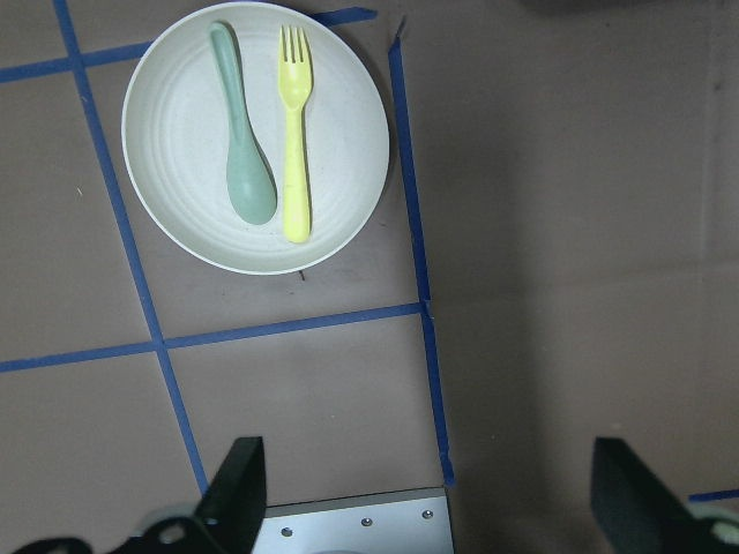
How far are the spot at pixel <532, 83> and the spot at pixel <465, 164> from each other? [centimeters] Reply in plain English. Estimated: 7.8 cm.
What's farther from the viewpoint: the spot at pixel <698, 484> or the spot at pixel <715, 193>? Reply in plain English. The spot at pixel <698, 484> sits farther back.
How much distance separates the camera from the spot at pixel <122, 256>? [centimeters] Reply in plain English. Approximately 45.0 cm.
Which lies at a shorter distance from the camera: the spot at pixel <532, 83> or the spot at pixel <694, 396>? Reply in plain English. It looks like the spot at pixel <532, 83> is nearer.
